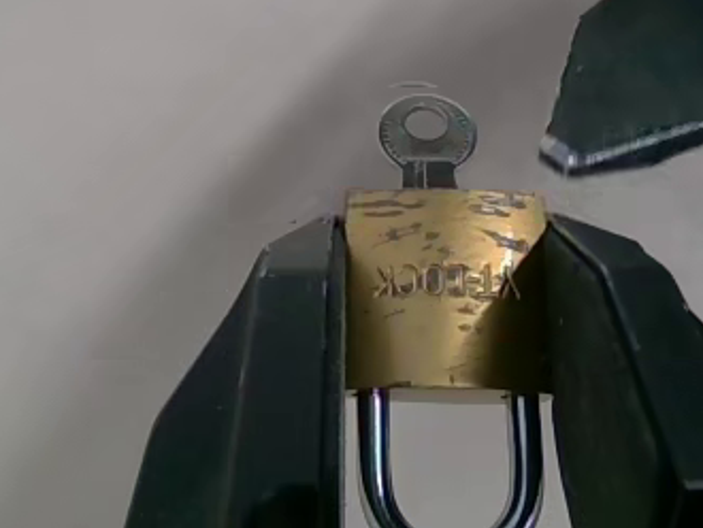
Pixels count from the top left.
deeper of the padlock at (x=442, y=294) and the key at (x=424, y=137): key
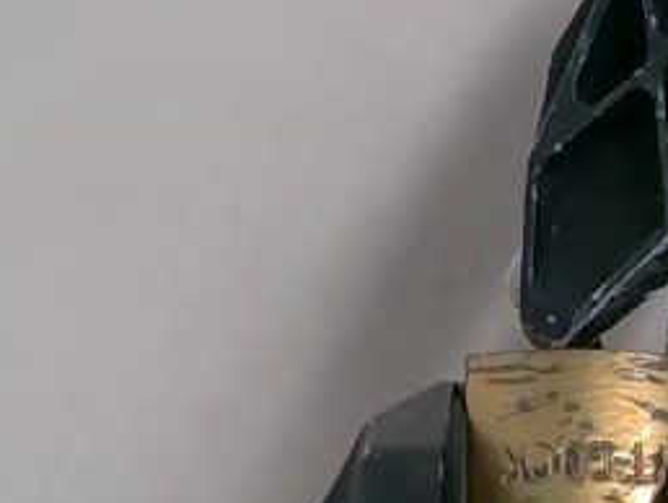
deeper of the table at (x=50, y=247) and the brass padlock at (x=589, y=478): table
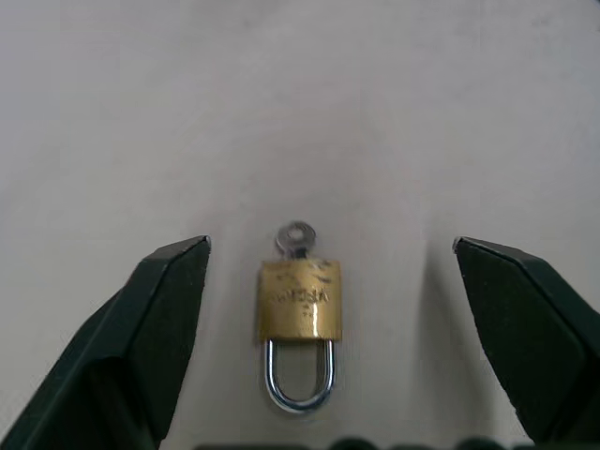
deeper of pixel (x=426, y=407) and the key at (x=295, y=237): key at (x=295, y=237)
